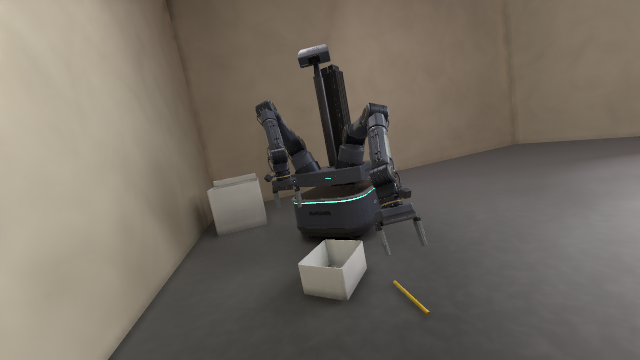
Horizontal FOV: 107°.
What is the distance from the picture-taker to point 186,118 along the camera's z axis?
2328 mm

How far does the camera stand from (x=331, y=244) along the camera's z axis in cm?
104.9

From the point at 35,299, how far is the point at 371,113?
1083 mm

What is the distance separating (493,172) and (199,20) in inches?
134.14

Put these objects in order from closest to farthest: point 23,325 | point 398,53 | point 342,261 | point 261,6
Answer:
point 23,325, point 342,261, point 261,6, point 398,53

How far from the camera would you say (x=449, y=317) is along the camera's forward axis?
65.9 centimetres

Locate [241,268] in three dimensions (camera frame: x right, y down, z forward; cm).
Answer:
(-39.6, 44.6, 121.0)

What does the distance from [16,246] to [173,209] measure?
0.990 meters

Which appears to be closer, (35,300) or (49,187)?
(35,300)

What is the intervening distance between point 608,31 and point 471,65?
51.77 inches

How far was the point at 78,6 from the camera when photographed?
99.5 centimetres

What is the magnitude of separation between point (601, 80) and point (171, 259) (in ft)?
15.325

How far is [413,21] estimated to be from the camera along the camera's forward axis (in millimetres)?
3275

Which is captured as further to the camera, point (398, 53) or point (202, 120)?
point (398, 53)

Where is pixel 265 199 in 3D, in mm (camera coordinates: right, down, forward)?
(-674, 241, 2972)

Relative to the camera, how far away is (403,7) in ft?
10.571

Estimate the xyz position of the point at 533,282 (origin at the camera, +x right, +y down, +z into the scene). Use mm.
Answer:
(650, 312, 731)

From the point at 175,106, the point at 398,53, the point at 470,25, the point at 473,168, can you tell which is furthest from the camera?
the point at 470,25

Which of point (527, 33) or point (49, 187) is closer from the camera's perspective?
point (49, 187)

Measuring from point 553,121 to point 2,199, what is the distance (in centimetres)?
493.7

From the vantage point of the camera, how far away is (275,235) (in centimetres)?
161.7

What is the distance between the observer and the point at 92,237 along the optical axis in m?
0.793

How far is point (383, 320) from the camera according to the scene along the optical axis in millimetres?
693
